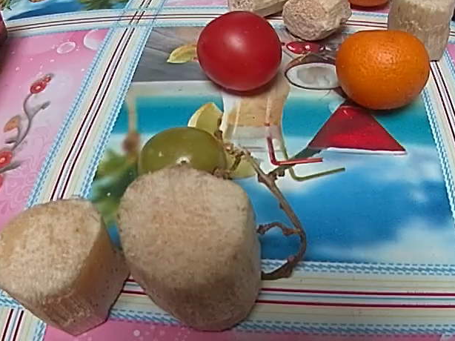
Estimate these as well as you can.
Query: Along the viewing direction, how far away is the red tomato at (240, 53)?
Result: Its depth is about 6.2 inches.
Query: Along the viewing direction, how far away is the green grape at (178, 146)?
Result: Its depth is about 4.9 inches.
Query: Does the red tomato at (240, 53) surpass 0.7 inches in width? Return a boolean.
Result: true
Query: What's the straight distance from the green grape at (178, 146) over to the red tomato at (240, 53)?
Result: It's about 2.1 inches.
